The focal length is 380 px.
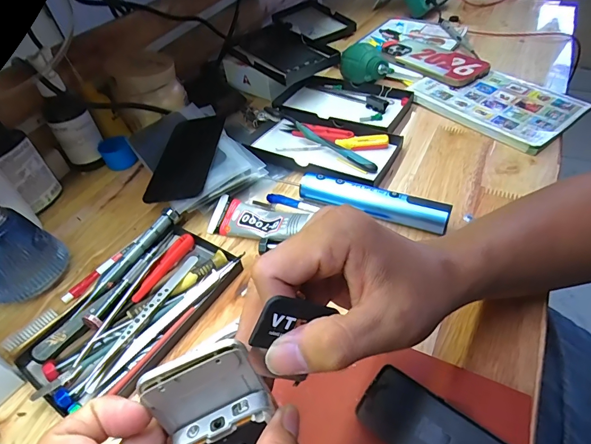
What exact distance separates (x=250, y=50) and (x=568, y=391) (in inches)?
24.21

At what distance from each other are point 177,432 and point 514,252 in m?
0.213

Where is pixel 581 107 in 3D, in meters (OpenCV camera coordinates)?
(0.368, -0.148, 0.483)

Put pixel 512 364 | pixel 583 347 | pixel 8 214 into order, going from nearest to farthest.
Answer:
pixel 512 364
pixel 8 214
pixel 583 347

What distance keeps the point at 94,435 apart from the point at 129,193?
354mm

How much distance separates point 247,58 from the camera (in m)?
0.573

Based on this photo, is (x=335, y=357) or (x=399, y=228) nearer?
(x=335, y=357)

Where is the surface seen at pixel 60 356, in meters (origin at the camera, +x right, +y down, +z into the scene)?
(-0.190, 0.108, 0.308)

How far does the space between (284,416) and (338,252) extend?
0.079 m

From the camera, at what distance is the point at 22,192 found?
425 mm

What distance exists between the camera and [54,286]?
14.81 inches

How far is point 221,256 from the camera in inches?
14.00

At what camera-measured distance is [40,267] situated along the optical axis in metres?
0.365

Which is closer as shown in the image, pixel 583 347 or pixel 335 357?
pixel 335 357

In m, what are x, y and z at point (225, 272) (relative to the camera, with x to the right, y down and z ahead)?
(-0.064, 0.046, 0.346)

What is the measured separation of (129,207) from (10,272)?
134 millimetres

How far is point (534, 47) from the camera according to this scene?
0.633m

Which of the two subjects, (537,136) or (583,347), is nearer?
(583,347)

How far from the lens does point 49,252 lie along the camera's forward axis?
370mm

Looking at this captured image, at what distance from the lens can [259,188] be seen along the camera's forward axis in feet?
1.442

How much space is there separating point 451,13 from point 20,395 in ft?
3.076

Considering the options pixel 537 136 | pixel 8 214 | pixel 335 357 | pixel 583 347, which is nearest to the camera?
pixel 335 357

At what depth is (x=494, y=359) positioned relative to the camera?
0.931ft
